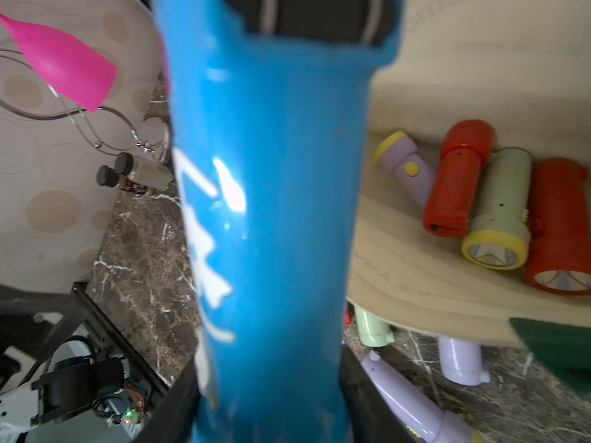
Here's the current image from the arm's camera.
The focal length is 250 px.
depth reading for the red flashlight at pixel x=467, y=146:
10 inches
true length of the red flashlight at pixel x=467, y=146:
5 inches
